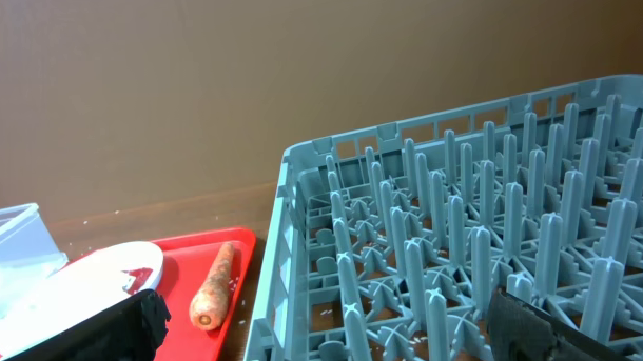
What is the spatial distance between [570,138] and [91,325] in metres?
0.548

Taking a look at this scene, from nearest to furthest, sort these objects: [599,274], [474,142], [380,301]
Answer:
1. [599,274]
2. [380,301]
3. [474,142]

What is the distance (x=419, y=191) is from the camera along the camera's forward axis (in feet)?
1.383

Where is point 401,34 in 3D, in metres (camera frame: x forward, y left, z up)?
(0.529, -0.124, 0.227)

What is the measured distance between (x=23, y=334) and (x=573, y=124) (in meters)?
0.721

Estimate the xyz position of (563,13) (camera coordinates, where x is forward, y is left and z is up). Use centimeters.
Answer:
(50.7, -36.4, 25.2)

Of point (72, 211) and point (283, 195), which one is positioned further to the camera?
point (72, 211)

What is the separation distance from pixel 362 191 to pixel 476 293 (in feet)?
0.848

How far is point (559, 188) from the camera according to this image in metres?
0.401

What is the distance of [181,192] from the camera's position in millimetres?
660

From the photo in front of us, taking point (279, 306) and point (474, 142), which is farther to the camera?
point (474, 142)

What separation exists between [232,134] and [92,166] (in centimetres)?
28.3

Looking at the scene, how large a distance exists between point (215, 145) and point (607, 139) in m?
0.592

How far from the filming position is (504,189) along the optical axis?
0.413m

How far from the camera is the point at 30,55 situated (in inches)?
22.02

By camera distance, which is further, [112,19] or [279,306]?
[112,19]

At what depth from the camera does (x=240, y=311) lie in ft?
1.179

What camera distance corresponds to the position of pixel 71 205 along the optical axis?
0.682m

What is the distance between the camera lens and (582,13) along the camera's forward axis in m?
0.506

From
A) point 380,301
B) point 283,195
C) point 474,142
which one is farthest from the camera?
point 474,142

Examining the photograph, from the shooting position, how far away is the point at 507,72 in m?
0.547

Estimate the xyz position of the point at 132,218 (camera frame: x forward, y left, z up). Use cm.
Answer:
(64.0, 35.5, -7.1)

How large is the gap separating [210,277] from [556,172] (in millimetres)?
423
